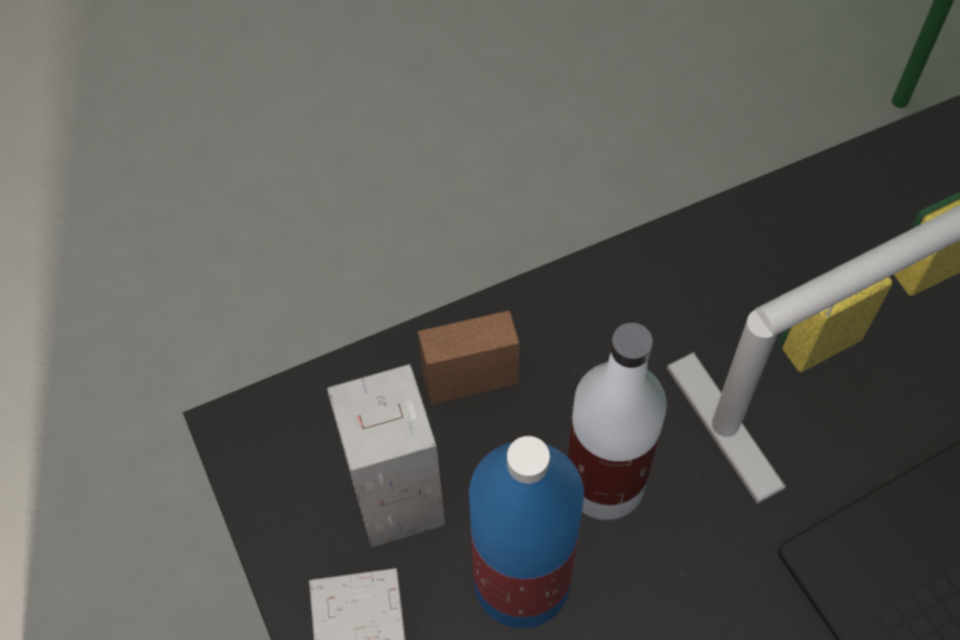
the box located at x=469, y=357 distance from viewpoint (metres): 1.26
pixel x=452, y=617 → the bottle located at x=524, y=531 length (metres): 0.26
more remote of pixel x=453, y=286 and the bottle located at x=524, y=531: pixel x=453, y=286
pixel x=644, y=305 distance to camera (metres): 1.38
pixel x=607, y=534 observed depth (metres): 1.27
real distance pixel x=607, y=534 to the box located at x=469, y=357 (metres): 0.21
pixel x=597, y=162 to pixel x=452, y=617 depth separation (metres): 1.01
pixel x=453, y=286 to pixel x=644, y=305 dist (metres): 0.79
